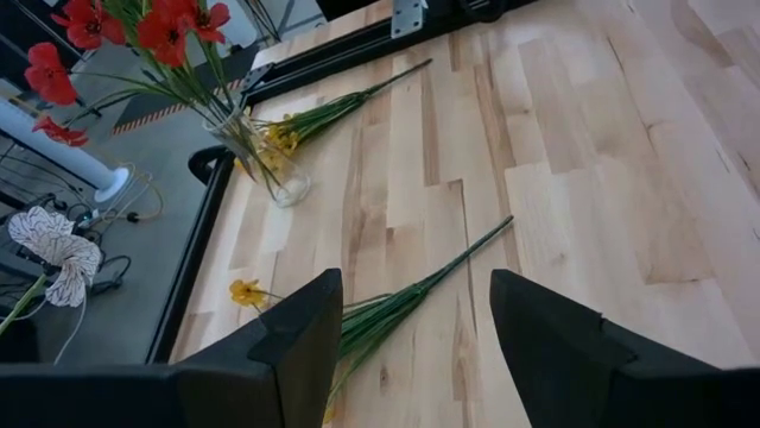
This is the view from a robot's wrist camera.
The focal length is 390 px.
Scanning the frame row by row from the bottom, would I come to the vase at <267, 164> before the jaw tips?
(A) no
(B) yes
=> (A) no
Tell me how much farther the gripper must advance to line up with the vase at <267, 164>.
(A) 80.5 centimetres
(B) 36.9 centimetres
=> (B) 36.9 centimetres
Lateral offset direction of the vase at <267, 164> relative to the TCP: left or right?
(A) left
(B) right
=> (A) left
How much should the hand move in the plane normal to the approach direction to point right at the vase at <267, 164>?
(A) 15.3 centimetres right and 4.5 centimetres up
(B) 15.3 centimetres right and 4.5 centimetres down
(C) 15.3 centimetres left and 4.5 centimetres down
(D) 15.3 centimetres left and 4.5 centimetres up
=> (C) 15.3 centimetres left and 4.5 centimetres down
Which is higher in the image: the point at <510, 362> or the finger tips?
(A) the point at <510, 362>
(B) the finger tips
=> (B) the finger tips
